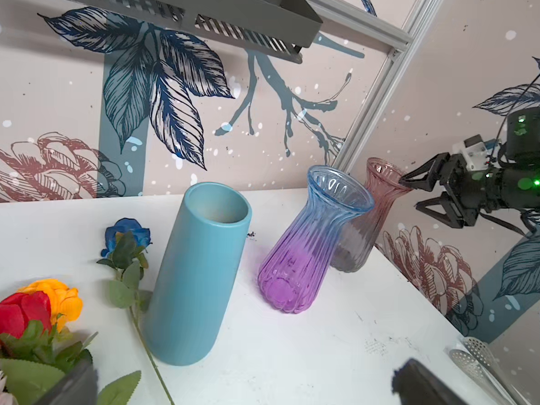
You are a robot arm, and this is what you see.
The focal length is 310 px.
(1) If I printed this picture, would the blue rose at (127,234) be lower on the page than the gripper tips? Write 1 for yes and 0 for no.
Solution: 0
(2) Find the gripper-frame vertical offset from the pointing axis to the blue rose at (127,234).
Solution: 162 millimetres down
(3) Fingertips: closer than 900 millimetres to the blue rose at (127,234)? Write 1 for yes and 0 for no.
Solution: 1
